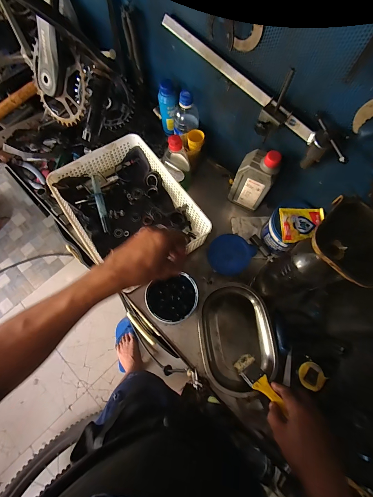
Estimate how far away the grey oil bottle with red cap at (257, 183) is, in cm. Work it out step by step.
Edge pixels: (272, 150), (245, 208)
True size ≈ 14.7 cm
Apparent size = sqrt((272 - 245)^2 + (208 - 150)^2) = 64 px
Focal length ≈ 250 px
Distance = focal length * true size / apparent size = 250 * 14.7 / 64 = 57.4 cm
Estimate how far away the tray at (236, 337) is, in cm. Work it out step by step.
Edge pixels: (226, 285), (249, 396)
True size ≈ 25.1 cm
Apparent size = sqrt((249 - 226)^2 + (396 - 285)^2) = 113 px
Distance = focal length * true size / apparent size = 250 * 25.1 / 113 = 55.5 cm
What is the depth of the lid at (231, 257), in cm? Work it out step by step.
Edge pixels: (207, 252), (256, 252)
True size ≈ 12.1 cm
Apparent size = 256 - 207 = 49 px
Distance = focal length * true size / apparent size = 250 * 12.1 / 49 = 61.7 cm
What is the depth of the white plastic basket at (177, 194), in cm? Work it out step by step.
Edge pixels: (118, 139), (188, 253)
True size ≈ 32.0 cm
Apparent size = sqrt((188 - 118)^2 + (253 - 139)^2) = 134 px
Distance = focal length * true size / apparent size = 250 * 32.0 / 134 = 59.7 cm
